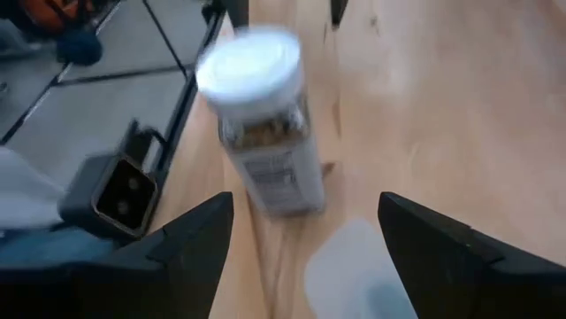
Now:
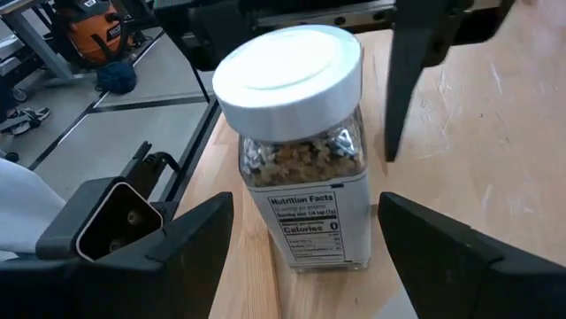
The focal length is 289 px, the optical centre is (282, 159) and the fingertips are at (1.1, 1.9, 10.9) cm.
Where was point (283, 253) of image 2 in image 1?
[257, 202]
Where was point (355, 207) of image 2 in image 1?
[308, 165]
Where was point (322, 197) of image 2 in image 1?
[281, 158]
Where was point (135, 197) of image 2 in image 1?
[133, 169]
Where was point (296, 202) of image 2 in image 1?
[263, 162]
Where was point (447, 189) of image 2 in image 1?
[383, 146]
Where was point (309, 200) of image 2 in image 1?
[272, 160]
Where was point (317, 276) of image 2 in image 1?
[284, 218]
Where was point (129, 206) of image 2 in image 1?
[129, 175]
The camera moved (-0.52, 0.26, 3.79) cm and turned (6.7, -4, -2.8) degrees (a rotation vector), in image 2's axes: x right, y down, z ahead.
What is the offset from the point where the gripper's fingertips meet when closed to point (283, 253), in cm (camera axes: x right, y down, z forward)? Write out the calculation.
Same point in image 1: (257, 202)
Lens distortion: small
Without the rotation = (257, 202) rotated by (-6.7, 4, 2.8) degrees = (274, 236)
Disparity in y = 236 - 253 = -17 px
Pixels from centre = 236 - 159 = 77 px
Depth = (focal length * move down - pixels from centre * move ahead) / disparity = (289 * 0.26 - 77 * 3.79) / (-17) = (75.14 - 291.83) / (-17) = -216.69 / (-17) = 12.7 cm
Right of the camera = (x - centre x) * depth / focal length = (283 - 282) * 12.7 / 289 = 0.0 cm
Down from the camera = (y - centre y) * depth / focal length = (253 - 159) * 12.7 / 289 = 4.1 cm
Offset = (right, down, depth) - fingertips = (0.0, 4.1, 12.7) - (1.1, 1.9, 10.9) = (-1.1, 2.2, 1.8) cm
Between the fingers? no
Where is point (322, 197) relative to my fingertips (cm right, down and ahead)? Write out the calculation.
Same point in image 1: (281, 158)
Lens distortion: small
Without the rotation = (281, 158) rotated by (-6.7, 4, 2.8) degrees = (300, 192)
Disparity in x = 300 - 322 = -22 px
Pixels from centre = 300 - 282 = 18 px
Depth = (focal length * move right - pixels from centre * move ahead) / disparity = (289 * (-0.52) - 18 * 3.79) / (-22) = (-150.28 - 68.22) / (-22) = -218.5 / (-22) = 9.9 cm
Right of the camera = (x - centre x) * depth / focal length = (322 - 282) * 9.9 / 289 = 1.4 cm
Down from the camera = (y - centre y) * depth / focal length = (197 - 159) * 9.9 / 289 = 1.3 cm
Offset = (right, down, depth) - fingertips = (1.4, 1.3, 9.9) - (1.1, 1.9, 10.9) = (0.3, -0.6, -1.0) cm
Between the fingers? yes
